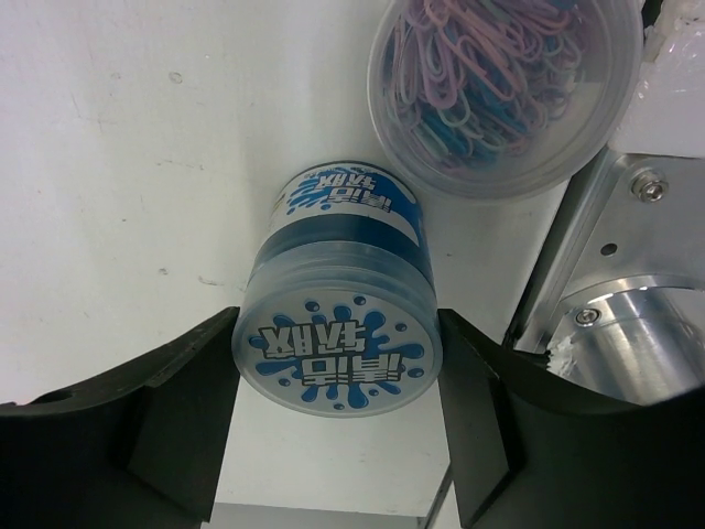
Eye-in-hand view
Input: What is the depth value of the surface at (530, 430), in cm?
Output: ~6.5 cm
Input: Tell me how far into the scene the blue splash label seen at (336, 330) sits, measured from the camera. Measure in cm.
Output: ~12.1 cm
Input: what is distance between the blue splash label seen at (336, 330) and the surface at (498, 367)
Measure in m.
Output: ~0.047 m
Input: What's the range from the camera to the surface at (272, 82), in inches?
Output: ~5.8 in
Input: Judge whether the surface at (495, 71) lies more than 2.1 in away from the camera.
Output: yep
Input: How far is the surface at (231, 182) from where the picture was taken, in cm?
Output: ~17.2 cm
